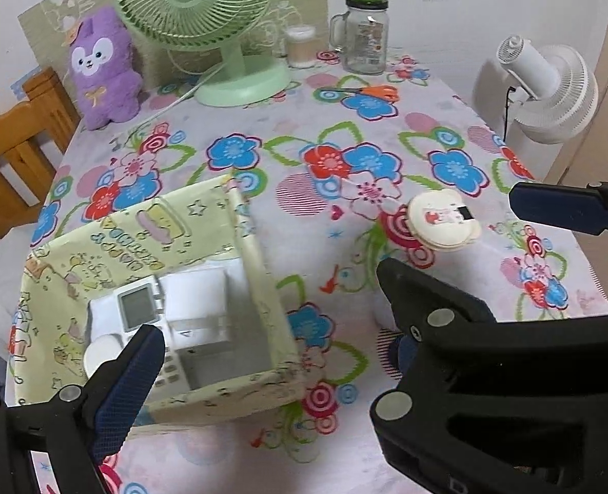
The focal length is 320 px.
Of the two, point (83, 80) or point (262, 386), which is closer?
point (262, 386)

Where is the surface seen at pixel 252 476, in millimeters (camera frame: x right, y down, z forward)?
(-35, 173, 189)

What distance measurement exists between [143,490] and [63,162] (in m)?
0.516

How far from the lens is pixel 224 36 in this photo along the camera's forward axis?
0.346 m

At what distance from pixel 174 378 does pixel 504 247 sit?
33.4cm

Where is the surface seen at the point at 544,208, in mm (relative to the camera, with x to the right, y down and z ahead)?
(110, -17, 112)

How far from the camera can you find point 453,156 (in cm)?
36.6

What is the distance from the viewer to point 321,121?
0.411 meters

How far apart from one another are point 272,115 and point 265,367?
0.346 meters

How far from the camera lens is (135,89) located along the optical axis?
17.45 inches

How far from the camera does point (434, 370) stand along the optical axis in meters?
0.064

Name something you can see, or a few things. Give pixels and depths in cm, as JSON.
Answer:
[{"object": "yellow fabric basket", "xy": [153, 238], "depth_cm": 23.3}, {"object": "white bear-shaped disc", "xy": [443, 220], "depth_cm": 29.9}]

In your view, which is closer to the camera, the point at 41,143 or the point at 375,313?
the point at 375,313

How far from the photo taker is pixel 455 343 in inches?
2.57

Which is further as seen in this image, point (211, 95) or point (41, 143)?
point (41, 143)

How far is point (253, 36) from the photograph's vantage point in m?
0.509

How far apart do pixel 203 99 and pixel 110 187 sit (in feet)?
0.699

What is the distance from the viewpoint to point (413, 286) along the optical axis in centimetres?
9.3
